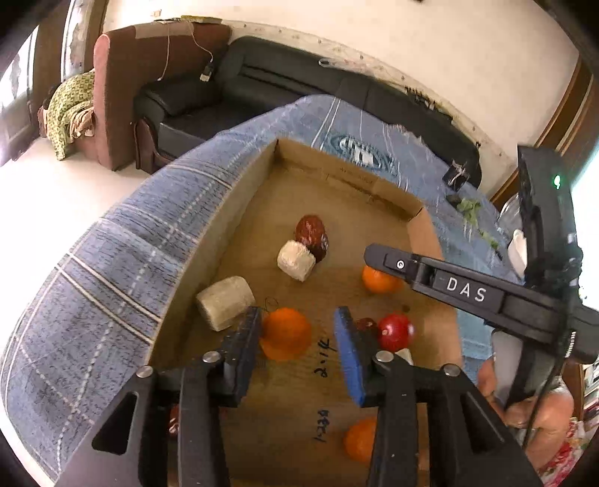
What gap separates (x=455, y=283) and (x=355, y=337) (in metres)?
0.053

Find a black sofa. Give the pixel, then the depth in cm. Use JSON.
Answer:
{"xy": [284, 82], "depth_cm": 109.1}

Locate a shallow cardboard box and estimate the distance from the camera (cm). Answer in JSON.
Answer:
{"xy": [239, 210], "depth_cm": 18.5}

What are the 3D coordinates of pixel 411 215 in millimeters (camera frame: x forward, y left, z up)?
(275, -148, 48)

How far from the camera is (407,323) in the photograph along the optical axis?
0.153 metres

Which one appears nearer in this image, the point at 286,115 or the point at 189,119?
the point at 286,115

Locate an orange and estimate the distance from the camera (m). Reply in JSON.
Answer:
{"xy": [286, 333], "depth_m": 0.122}

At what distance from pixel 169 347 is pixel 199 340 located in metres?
0.025

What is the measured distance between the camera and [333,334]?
0.157 m

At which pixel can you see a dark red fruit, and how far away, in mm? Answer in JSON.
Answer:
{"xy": [310, 234], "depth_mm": 176}

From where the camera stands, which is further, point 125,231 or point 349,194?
point 349,194

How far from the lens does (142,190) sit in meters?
0.172

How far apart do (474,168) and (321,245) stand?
1.490m

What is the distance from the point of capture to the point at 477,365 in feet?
0.614

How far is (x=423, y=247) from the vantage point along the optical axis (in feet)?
0.791

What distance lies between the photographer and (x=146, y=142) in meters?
0.985

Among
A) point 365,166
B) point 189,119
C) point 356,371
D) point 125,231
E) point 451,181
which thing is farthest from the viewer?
point 189,119

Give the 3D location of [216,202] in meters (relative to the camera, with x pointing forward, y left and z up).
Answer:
(0.190, 0.072, 0.044)

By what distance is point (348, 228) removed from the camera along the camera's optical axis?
9.16 inches

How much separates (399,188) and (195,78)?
56.55 inches

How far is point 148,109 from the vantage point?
85.8cm

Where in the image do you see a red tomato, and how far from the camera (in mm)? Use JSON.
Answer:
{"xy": [395, 332], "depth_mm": 147}
